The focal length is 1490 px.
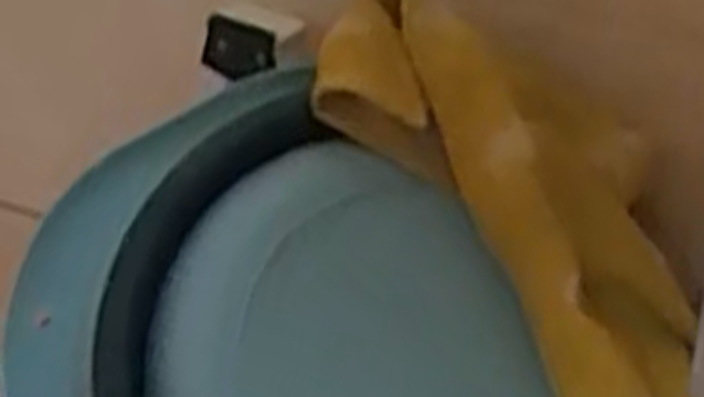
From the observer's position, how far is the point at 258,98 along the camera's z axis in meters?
0.828

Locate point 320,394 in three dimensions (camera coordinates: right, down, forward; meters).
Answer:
(-0.016, 0.102, 0.777)

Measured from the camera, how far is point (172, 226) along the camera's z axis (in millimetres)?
803

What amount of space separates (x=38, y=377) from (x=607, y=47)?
0.390 metres

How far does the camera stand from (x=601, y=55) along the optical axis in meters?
0.916

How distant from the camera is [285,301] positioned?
78.5cm

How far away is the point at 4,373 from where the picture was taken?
30.72 inches

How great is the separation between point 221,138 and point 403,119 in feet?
0.330

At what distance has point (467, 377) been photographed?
785 mm

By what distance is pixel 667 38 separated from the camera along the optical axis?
0.873 m

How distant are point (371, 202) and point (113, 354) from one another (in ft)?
0.519

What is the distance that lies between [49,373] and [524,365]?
0.816 ft

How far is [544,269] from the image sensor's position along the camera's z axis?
0.795m

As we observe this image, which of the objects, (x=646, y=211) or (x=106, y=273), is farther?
(x=646, y=211)

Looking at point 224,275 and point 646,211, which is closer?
point 224,275

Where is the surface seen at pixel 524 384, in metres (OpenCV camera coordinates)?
(0.093, 0.100, 0.796)

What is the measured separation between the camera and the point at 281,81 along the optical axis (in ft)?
2.725

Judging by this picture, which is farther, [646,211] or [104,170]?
[646,211]

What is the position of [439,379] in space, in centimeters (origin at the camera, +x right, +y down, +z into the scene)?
(4.6, 9.5, 78.1)

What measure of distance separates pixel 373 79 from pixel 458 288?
0.395ft

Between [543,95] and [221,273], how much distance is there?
22.2cm
